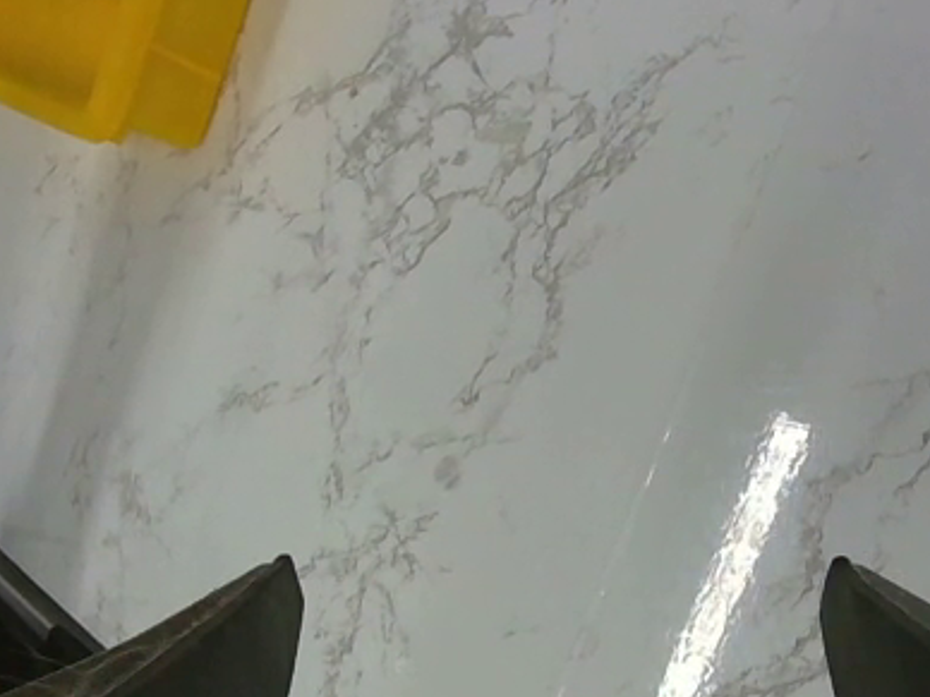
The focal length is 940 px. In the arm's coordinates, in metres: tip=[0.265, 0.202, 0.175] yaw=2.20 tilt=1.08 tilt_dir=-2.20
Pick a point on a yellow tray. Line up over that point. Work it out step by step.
Yellow tray: pixel (106, 65)
Spot straight below the gripper: (831, 583)
Gap right in the image ~ -0.282 m
Gap up in the image ~ 0.223 m
Image right, in the arm's axes = (cos(yaw), sin(yaw)) = (cos(2.20), sin(2.20)) = (-0.589, 0.808)
Image up, in the arm's axes = (-sin(yaw), cos(yaw)) = (-0.808, -0.589)
Move = gap right * image right + gap up * image up = -0.282 * (-0.589, 0.808) + 0.223 * (-0.808, -0.589) = (-0.014, -0.359) m
Target = tip + move = (0.265, 0.202) + (-0.014, -0.359) = (0.251, -0.157) m
Distance to move = sqrt((-0.014)**2 + (-0.359)**2) = 0.359 m
Lined up to begin with (within 0.02 m)? 0.359 >= 0.02, so no
